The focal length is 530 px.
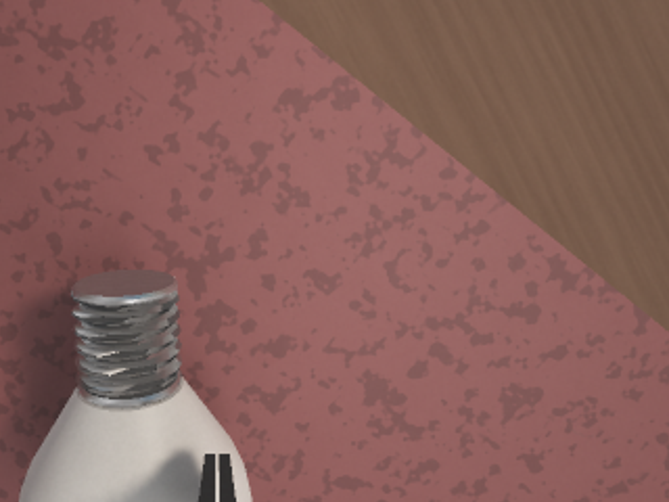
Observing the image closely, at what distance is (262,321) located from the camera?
0.518ft

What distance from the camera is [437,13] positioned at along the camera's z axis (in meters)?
0.150

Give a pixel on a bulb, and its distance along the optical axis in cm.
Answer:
(122,469), 10.7 cm

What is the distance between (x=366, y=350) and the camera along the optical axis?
0.166 metres

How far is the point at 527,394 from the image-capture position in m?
0.180

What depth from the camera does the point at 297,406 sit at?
16.6 cm
